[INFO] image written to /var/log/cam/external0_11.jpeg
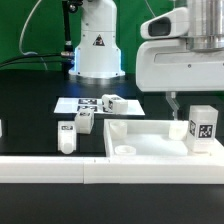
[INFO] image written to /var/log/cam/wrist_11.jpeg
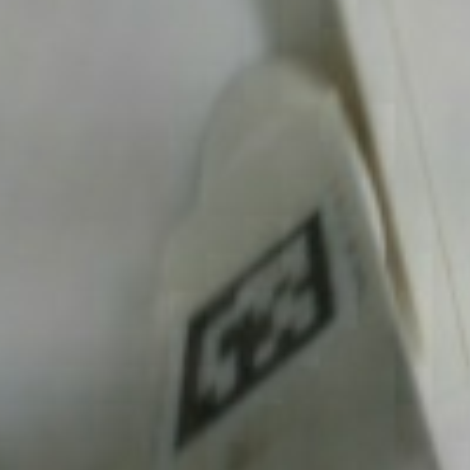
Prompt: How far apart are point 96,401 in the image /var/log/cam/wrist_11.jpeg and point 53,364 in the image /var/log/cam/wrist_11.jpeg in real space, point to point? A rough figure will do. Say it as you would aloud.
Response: one centimetre

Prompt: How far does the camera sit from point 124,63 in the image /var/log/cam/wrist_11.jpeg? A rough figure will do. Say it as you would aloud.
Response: fifteen centimetres

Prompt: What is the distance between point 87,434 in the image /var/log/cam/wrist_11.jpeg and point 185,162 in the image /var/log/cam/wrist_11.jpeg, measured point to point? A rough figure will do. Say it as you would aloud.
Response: four centimetres

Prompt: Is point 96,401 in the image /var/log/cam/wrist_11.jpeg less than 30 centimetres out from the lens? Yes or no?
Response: yes

